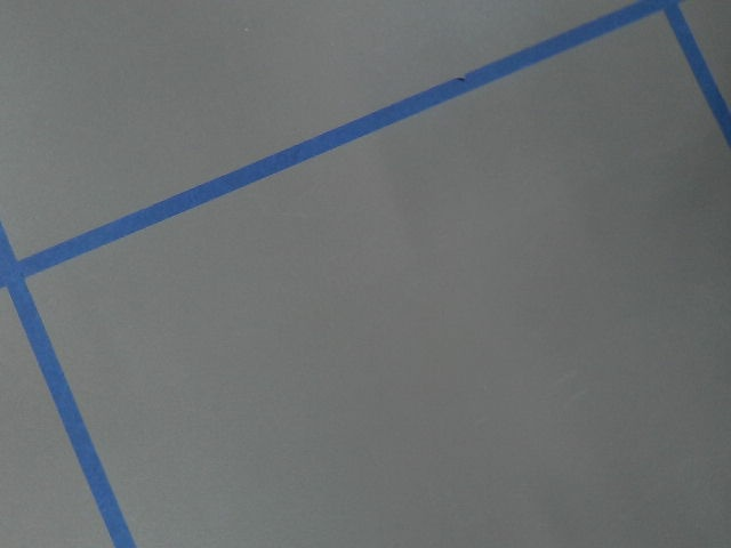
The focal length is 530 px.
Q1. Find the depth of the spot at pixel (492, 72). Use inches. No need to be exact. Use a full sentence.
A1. The camera depth at the spot at pixel (492, 72) is 12 inches.

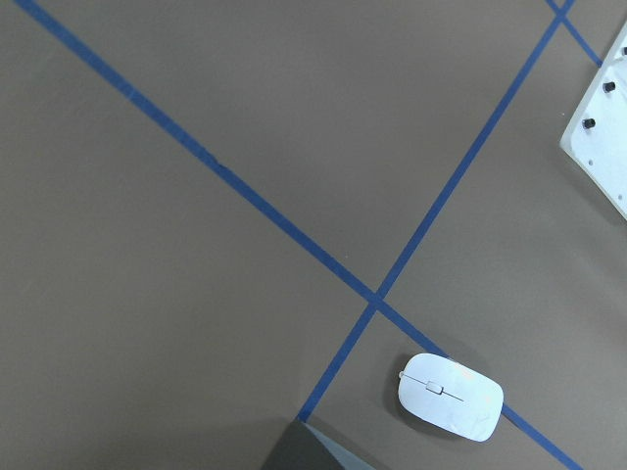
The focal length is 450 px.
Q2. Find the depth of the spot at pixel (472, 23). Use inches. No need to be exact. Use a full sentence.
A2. The camera depth at the spot at pixel (472, 23) is 19 inches.

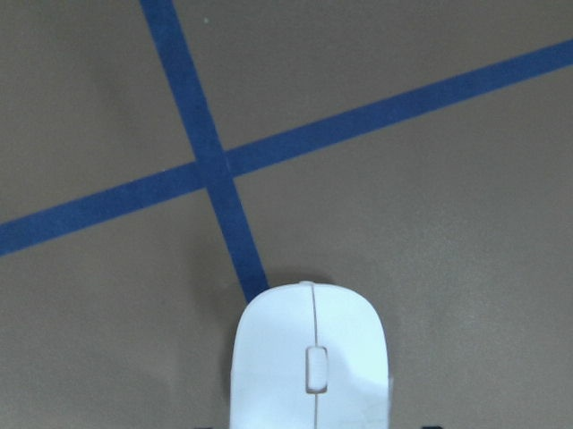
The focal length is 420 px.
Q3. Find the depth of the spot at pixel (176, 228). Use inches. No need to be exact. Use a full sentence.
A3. The camera depth at the spot at pixel (176, 228) is 6 inches.

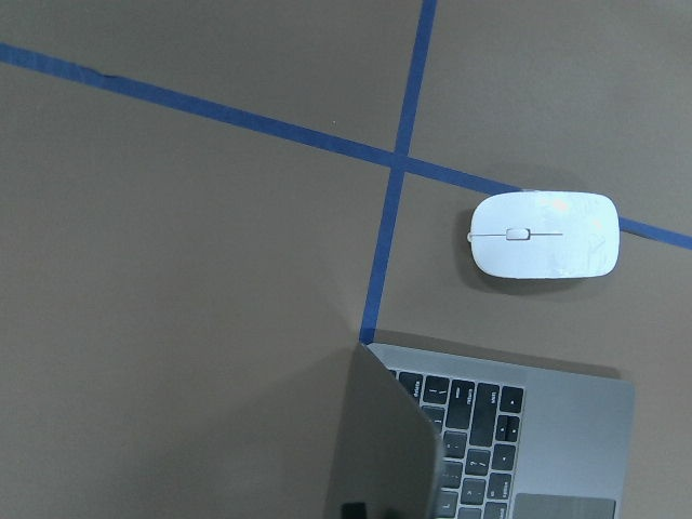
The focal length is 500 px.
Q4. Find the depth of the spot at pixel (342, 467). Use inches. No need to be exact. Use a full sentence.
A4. The camera depth at the spot at pixel (342, 467) is 12 inches.

